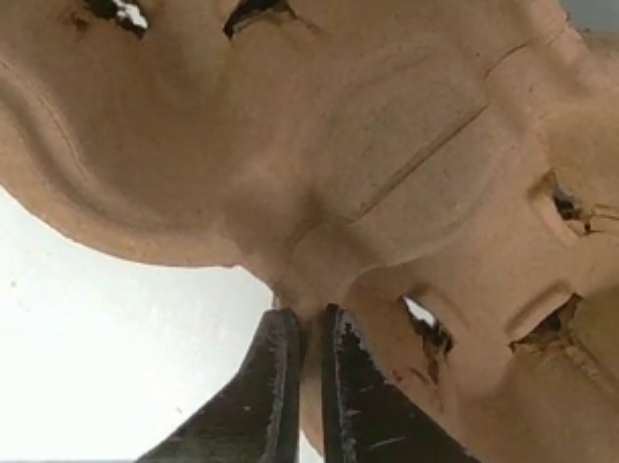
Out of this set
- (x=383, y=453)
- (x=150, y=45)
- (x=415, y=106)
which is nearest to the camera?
(x=383, y=453)

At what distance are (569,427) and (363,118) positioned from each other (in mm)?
82

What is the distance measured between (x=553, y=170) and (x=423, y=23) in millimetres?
49

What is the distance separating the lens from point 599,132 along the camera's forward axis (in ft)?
0.488

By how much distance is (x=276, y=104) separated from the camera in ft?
0.474

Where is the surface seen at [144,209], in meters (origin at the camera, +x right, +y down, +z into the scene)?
(-0.029, -0.004, 0.138)

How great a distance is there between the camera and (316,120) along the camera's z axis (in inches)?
5.44

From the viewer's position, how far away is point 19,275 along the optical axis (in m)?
0.242

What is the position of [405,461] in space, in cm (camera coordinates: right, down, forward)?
(1.0, 2.3, 7.9)

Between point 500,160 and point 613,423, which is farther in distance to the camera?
point 613,423

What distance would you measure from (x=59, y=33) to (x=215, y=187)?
39 mm

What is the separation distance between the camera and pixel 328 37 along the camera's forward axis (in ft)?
0.470

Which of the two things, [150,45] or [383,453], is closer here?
[383,453]

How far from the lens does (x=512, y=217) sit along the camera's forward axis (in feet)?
0.545

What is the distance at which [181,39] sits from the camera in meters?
0.157

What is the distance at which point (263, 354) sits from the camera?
0.115 meters

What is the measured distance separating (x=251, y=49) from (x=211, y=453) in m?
0.093

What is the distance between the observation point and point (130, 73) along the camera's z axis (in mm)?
151

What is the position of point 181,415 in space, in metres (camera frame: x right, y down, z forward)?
(-0.041, 0.059, 0.255)

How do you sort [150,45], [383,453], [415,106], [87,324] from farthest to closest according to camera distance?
[87,324] → [150,45] → [415,106] → [383,453]

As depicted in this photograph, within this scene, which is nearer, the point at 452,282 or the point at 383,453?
the point at 383,453

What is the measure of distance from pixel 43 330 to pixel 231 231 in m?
0.134

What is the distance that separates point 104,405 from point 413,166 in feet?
0.535
